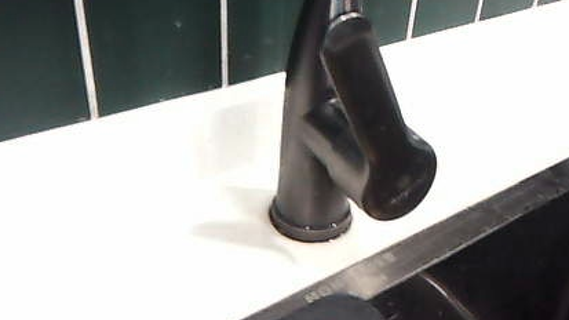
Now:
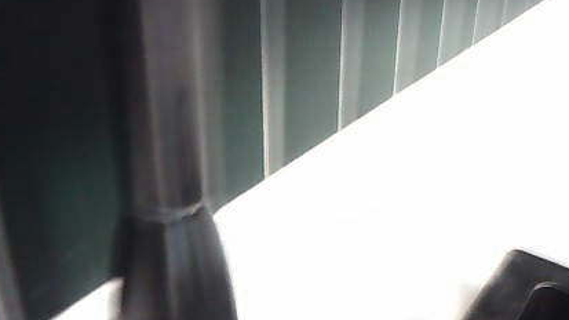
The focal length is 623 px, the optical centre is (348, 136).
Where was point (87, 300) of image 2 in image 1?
[272, 77]
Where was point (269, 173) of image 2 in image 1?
[411, 36]
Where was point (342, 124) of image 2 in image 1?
[479, 17]
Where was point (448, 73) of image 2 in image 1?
out of view
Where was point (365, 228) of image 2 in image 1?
[480, 105]
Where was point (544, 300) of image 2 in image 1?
out of view
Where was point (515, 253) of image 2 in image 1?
out of view
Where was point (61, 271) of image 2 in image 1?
[261, 49]
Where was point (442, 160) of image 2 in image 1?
[566, 75]
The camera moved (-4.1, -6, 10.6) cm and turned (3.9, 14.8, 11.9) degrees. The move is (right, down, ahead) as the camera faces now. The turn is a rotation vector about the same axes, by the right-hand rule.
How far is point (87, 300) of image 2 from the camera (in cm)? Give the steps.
Match in image 1: (272, 77)
Lens distortion: small
Corrected for the turn = (272, 77) rotated by (-3.9, -14.8, -11.9) degrees = (94, 152)
Parallax in y = 152 - 300 = -148 px
Pixels from centre = 152 - 136 = 16 px
Depth = (focal length * move down - pixels from centre * move ahead) / parallax = (623 * (-6) - 16 * 10.6) / (-148) = (-3738 - 169.6) / (-148) = -3907.6 / (-148) = 26.4 cm
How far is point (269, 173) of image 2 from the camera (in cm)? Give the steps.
Match in image 1: (411, 36)
Lens distortion: small
Corrected for the turn = (411, 36) rotated by (-3.9, -14.8, -11.9) degrees = (233, 84)
Parallax in y = 84 - 173 = -89 px
Pixels from centre = 84 - 136 = -52 px
Depth = (focal length * move down - pixels from centre * move ahead) / parallax = (623 * (-6) - (-52) * 10.6) / (-89) = (-3738 - (-551.2)) / (-89) = -3186.8 / (-89) = 35.8 cm
